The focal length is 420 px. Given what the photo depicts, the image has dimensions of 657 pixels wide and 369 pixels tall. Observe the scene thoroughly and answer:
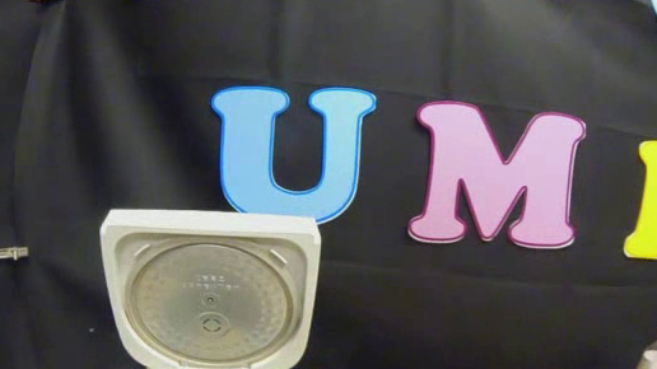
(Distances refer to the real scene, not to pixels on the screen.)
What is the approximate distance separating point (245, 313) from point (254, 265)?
3.22 inches

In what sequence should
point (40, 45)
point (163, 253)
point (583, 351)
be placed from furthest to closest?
point (40, 45) > point (583, 351) > point (163, 253)

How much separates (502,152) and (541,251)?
0.232 metres

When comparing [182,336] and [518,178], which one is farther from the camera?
[518,178]

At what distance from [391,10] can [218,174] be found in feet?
1.739

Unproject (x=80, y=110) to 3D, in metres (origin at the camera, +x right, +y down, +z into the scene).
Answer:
(-0.582, -0.211, 0.826)

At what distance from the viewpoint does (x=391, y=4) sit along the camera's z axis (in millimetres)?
780

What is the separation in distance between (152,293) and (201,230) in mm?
128

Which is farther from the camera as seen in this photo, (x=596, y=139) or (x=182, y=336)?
(x=596, y=139)

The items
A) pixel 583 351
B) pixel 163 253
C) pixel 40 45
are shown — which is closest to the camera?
pixel 163 253

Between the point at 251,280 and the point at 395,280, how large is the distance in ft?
1.213

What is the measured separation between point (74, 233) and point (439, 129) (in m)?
0.848

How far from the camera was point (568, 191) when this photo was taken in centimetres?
71.1

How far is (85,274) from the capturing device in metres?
0.815

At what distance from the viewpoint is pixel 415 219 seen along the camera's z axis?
29.46 inches

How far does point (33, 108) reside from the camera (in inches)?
31.17

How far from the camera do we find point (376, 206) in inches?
29.93

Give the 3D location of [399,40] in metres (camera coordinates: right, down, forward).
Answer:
(0.146, -0.334, 0.774)

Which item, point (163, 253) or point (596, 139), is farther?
point (596, 139)

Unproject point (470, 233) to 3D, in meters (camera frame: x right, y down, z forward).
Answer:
(0.270, 0.102, 0.735)

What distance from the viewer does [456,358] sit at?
713mm

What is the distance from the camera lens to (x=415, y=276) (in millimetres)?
739

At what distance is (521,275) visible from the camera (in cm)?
71.0
